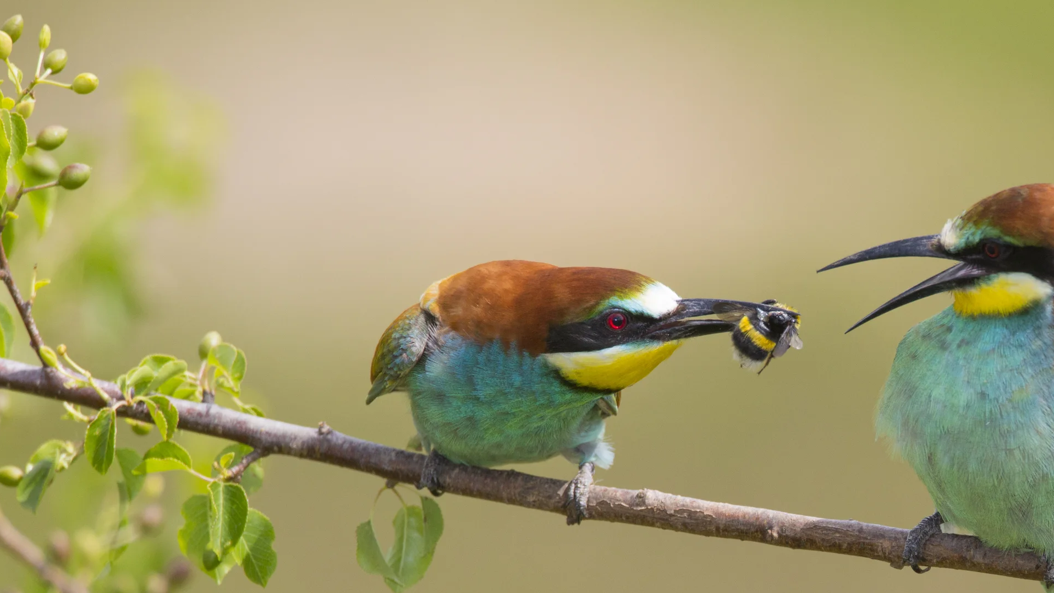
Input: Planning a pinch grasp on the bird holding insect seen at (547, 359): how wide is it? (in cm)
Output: 6.8 cm.
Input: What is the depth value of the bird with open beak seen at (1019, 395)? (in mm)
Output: 449 mm.
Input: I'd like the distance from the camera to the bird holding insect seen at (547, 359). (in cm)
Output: 45.7 cm.
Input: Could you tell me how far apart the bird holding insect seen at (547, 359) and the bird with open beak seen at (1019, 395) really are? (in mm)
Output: 120 mm.
